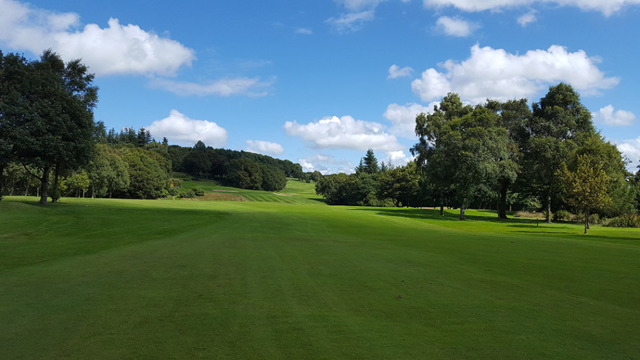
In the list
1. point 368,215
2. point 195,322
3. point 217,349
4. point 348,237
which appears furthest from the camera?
point 368,215

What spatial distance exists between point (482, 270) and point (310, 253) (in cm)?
629

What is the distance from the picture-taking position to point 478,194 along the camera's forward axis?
49.6 meters

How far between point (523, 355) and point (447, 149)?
4568cm

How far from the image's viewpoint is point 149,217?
31.0 meters

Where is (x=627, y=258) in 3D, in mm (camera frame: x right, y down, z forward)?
(11892, 3048, 13602)

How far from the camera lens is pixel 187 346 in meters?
4.88

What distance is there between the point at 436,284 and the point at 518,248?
1058cm

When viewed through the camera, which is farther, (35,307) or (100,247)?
(100,247)

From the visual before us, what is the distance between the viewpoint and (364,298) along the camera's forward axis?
7441mm

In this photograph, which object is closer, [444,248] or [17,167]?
[444,248]

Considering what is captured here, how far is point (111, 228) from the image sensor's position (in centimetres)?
2361

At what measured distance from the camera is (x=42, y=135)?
103ft

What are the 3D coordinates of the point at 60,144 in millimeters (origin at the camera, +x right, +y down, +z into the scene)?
(-23404, -3226, 31781)

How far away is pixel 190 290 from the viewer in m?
7.99

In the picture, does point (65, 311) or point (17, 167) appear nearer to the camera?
point (65, 311)

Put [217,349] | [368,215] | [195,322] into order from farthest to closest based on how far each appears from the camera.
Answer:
[368,215], [195,322], [217,349]

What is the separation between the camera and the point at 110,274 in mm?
9750

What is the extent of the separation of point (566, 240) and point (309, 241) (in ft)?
54.0

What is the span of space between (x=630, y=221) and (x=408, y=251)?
42280mm

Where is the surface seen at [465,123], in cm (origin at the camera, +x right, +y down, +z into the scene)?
(2036, -790, 4909)

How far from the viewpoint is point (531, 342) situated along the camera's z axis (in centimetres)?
509

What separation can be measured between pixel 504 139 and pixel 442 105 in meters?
12.2
